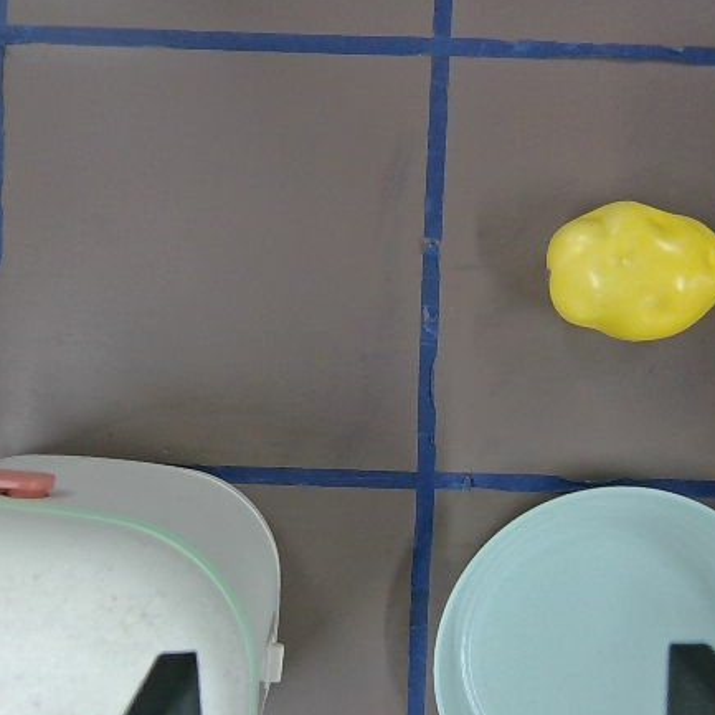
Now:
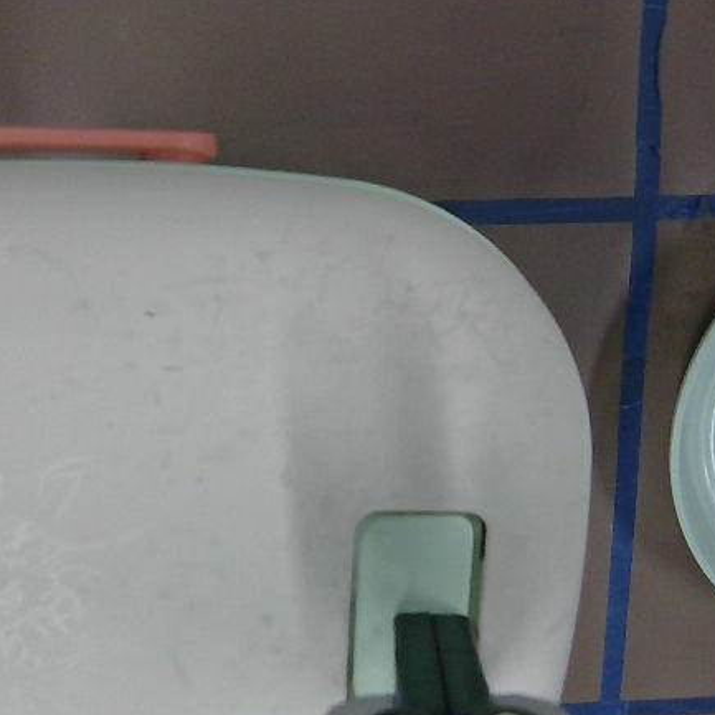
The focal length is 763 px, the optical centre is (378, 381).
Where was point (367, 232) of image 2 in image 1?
[96, 564]
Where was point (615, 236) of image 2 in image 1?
[403, 499]
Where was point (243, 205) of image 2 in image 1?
[32, 545]
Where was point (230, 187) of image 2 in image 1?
[29, 532]
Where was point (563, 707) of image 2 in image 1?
out of view
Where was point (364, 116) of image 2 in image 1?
[222, 407]
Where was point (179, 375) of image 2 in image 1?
out of view
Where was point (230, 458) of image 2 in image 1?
[6, 689]
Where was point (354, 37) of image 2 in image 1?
[217, 354]
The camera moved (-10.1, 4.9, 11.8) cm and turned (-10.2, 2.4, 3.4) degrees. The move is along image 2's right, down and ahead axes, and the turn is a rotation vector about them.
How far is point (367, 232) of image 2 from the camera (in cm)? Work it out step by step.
Match in image 1: (96, 564)
Lens distortion: small
Without the rotation = (96, 564) rotated by (10.2, -2.4, -3.4) degrees = (75, 444)
Parallax in x = 75 - 367 = -292 px
Pixels from centre = 75 - 378 = -303 px
Depth = (focal length · move right - pixels from centre · move ahead) / parallax = (763 · (-10.1) - (-303) · 11.8) / (-292) = (-7706.3 - (-3575.4)) / (-292) = -4130.9 / (-292) = 14.1 cm
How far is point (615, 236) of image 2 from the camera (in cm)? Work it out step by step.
Match in image 1: (403, 499)
Lens distortion: small
Without the rotation = (403, 499) rotated by (10.2, -2.4, -3.4) degrees = (374, 362)
Parallax in x = 374 - 615 = -241 px
Pixels from centre = 374 - 378 = -4 px
Depth = (focal length · move right - pixels from centre · move ahead) / parallax = (763 · (-10.1) - (-4) · 11.8) / (-241) = (-7706.3 - (-47.2)) / (-241) = -7659.1 / (-241) = 31.8 cm
